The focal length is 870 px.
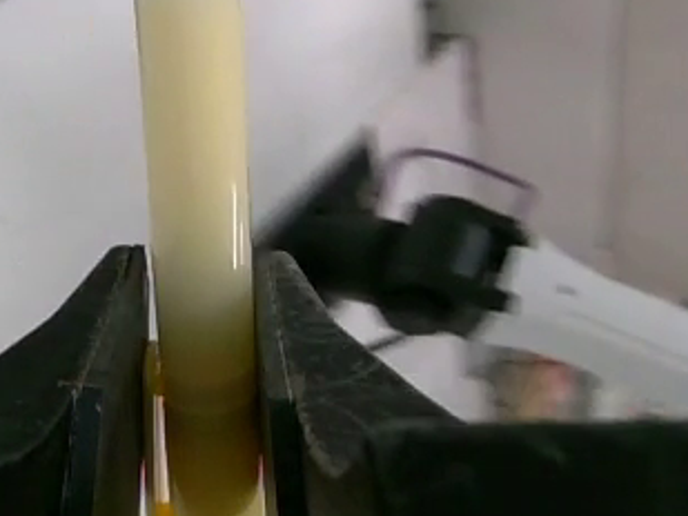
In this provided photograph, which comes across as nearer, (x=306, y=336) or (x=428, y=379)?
(x=306, y=336)

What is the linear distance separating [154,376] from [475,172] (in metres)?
0.847

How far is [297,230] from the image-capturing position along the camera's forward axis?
617 millimetres

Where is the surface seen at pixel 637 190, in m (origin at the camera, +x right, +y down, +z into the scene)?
(0.279, -0.067, 0.867)

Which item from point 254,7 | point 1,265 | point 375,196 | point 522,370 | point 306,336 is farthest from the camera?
point 522,370

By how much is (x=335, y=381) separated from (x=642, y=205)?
839mm

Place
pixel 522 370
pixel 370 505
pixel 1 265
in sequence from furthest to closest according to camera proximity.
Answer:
1. pixel 522 370
2. pixel 1 265
3. pixel 370 505

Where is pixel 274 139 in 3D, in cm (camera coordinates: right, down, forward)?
(-4.7, -8.1, 58.5)

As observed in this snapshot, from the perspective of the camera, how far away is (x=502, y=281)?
1.840ft

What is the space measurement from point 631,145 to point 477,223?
340mm

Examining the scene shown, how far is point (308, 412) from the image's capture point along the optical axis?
0.264ft

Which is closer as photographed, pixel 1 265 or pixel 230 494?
pixel 230 494

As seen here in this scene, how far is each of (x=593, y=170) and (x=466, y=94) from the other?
0.143 metres

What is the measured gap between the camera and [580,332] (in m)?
0.553

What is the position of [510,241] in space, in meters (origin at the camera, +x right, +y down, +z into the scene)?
(0.104, -0.012, 0.571)

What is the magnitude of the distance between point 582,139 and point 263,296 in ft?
2.582

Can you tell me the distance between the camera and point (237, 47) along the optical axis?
11.8cm

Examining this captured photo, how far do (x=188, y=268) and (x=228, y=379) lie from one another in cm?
1.7

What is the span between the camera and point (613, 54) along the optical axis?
2.609 ft

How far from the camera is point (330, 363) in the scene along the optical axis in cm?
9.5

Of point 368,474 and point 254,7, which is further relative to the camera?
point 254,7

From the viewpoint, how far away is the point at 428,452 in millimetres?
35

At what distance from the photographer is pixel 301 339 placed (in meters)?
0.101
